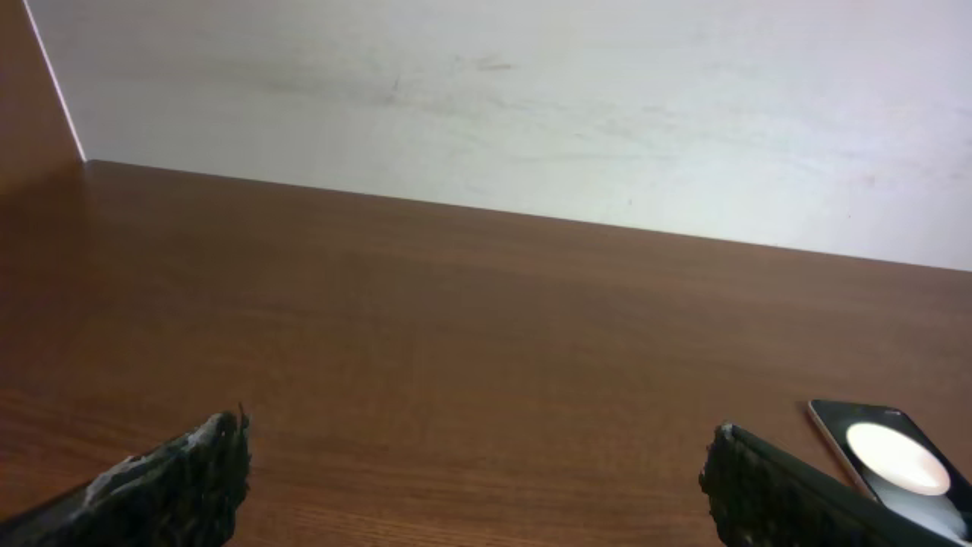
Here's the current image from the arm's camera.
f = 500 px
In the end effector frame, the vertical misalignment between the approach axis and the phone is 7 inches down.
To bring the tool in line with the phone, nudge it right.
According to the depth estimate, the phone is 12 inches from the camera.
